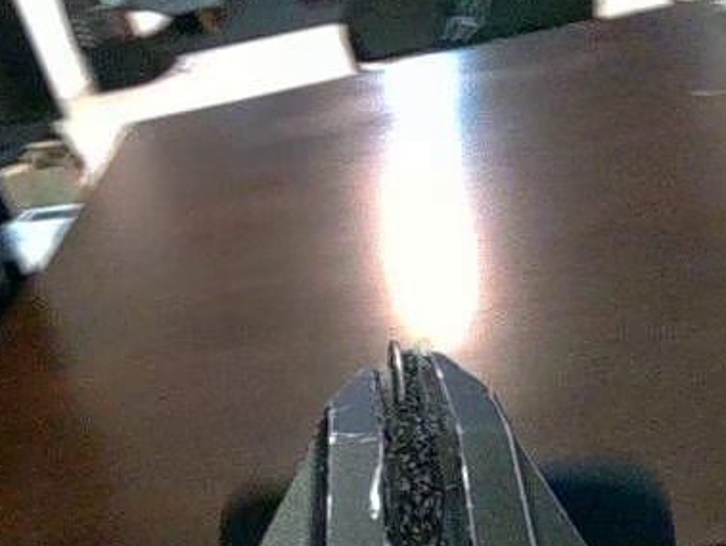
### Tell me the distance from the camera to the surface at (485, 499). I need it in cm.
Around 7.5 cm

### Tell me the distance from the camera to the surface at (376, 209). I need it in cm.
Around 58.3 cm

### From the camera's point of view, is the surface at (537, 223) more than 30 cm away?
Yes

### Between the surface at (502, 244) and the surface at (579, 46), what's closest to the camera?
The surface at (502, 244)

### How far are the surface at (376, 209) and the surface at (537, 223) from each other? I need it in cm.
Around 12.4 cm

### How far into the scene is the surface at (343, 98), counting from the camera? I need it in cm.
Around 83.0 cm

### What's the camera depth reading for the surface at (380, 81)? I need it in cm.
Around 85.2 cm

